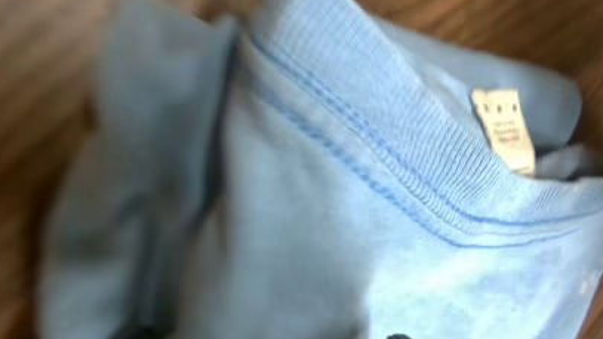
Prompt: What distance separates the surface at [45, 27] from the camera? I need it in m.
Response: 0.119

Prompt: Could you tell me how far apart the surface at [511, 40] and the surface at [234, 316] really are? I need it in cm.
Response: 13.8

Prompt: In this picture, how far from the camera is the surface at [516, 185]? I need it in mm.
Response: 168

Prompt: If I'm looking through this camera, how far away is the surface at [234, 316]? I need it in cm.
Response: 14.3

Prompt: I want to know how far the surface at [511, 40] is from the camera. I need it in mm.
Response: 180

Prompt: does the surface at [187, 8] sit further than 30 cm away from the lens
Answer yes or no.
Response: no

